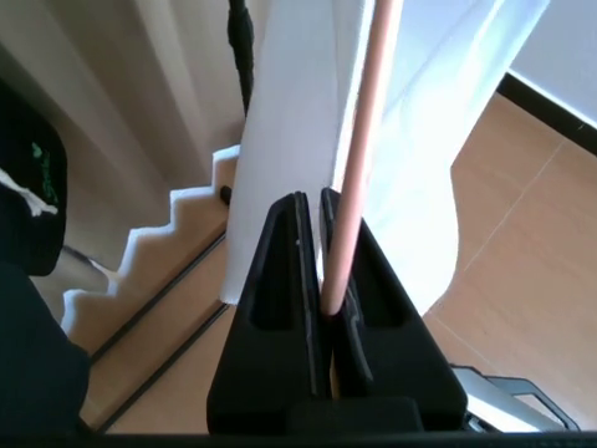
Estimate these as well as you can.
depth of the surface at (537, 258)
It's about 126.8 centimeters away.
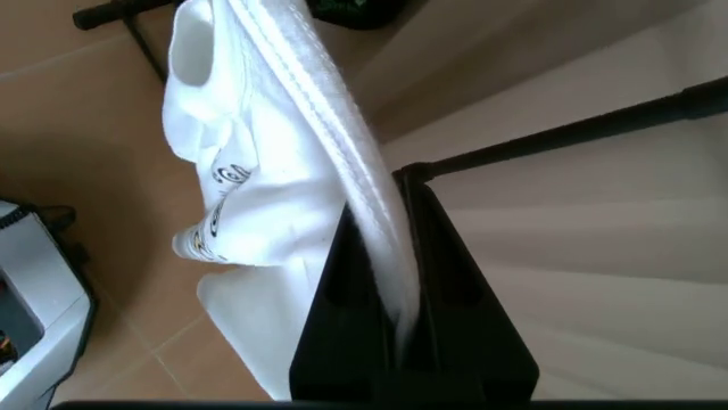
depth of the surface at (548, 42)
It's about 51.7 centimeters away.
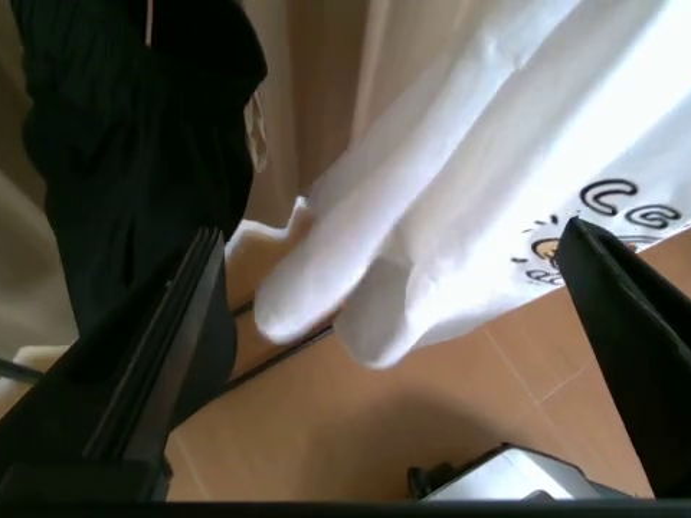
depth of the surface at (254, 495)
It's about 111.7 centimeters away.
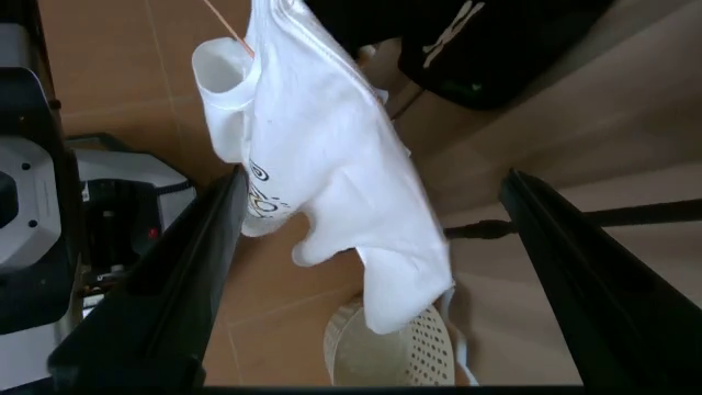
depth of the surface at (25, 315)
It's about 34.8 centimeters away.
